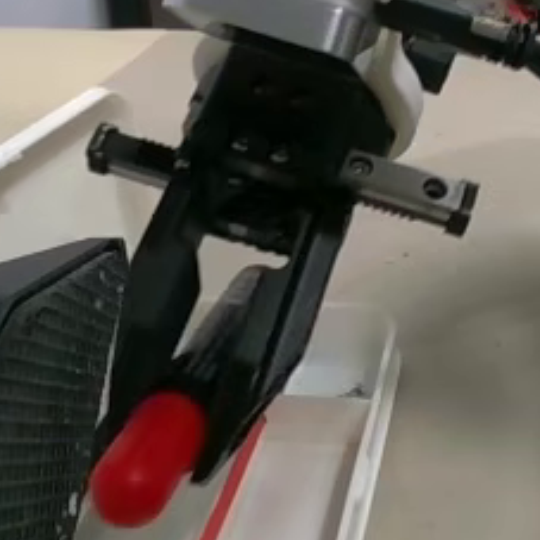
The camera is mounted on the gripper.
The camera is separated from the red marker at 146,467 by 208 mm.
